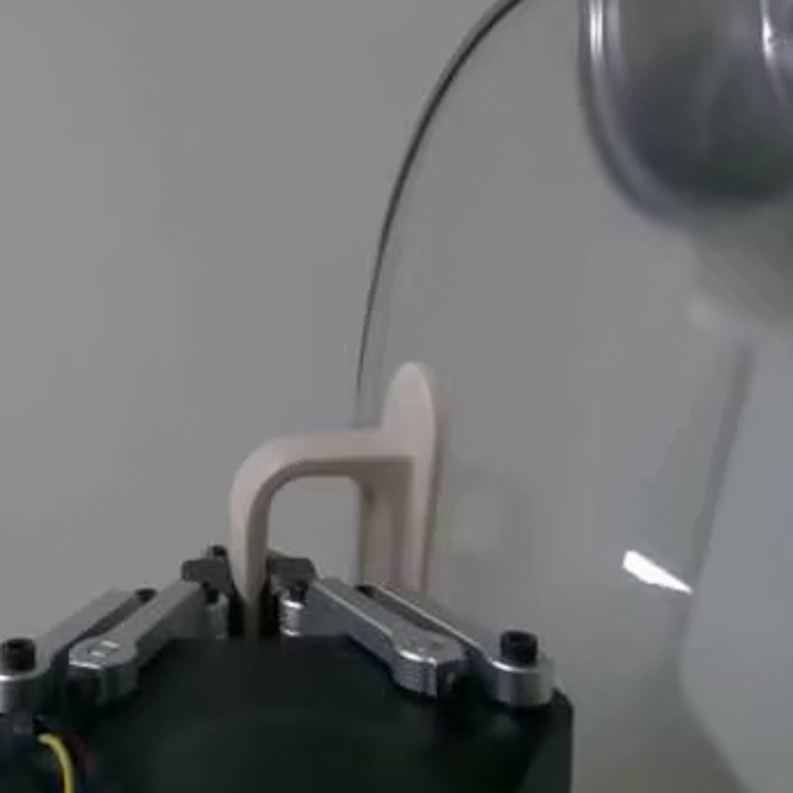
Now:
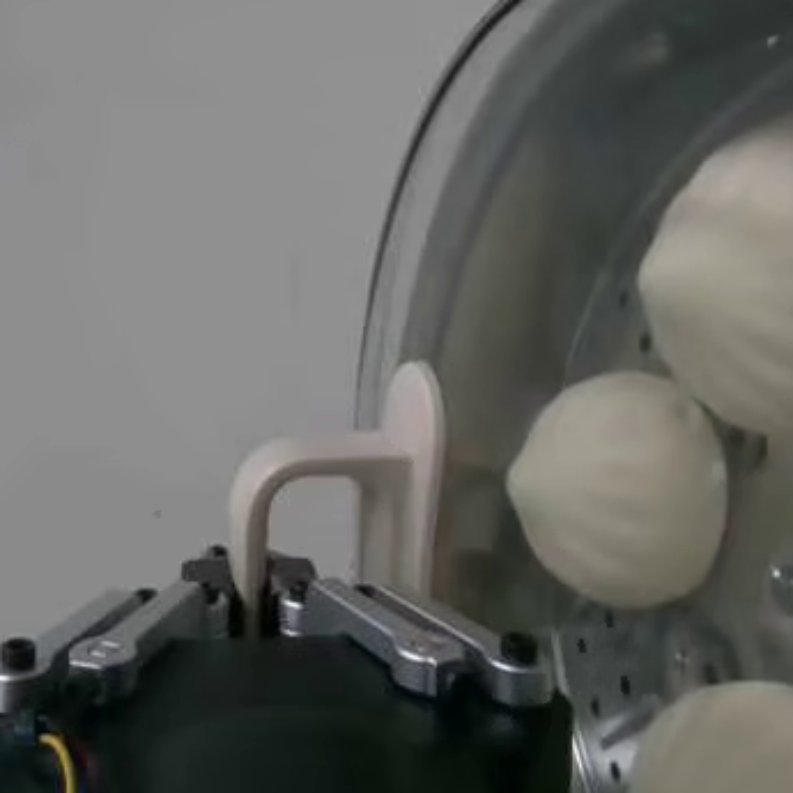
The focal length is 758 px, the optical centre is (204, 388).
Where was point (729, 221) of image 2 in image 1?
out of view
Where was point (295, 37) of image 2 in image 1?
out of view
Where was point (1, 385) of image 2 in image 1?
out of view
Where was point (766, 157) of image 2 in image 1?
out of view
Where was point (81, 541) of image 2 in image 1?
[247, 89]
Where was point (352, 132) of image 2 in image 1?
out of view
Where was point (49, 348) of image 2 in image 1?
out of view
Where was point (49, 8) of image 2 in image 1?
out of view
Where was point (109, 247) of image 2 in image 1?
out of view
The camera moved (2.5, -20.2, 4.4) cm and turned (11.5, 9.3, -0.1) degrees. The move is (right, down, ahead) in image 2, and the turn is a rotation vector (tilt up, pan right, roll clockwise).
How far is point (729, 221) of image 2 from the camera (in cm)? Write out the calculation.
Match in image 1: out of view, so can't triangulate
Depth by eye ≈ 17.2 cm
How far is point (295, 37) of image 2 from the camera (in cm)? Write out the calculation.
Match in image 1: out of view, so can't triangulate
Depth by eye ≈ 48.1 cm
